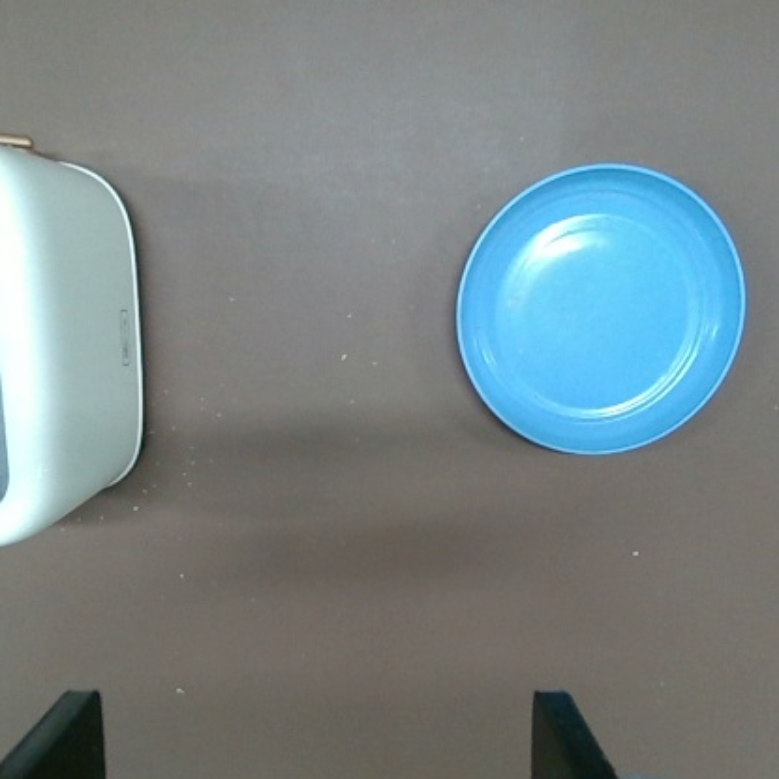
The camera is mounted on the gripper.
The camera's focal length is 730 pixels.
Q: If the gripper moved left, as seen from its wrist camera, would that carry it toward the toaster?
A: yes
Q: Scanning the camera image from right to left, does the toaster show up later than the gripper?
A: yes
